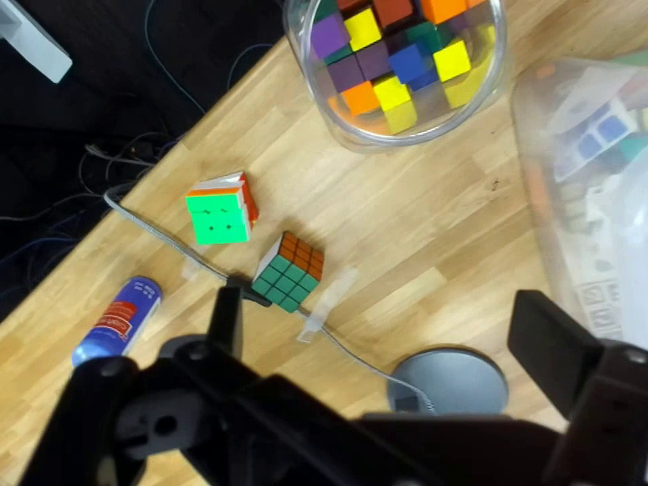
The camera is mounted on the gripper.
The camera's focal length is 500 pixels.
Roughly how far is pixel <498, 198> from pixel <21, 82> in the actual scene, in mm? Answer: 1335 mm
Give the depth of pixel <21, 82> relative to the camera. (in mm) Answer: Roughly 1313 mm.
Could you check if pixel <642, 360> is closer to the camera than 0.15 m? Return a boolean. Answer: True
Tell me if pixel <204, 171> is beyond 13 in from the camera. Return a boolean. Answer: True
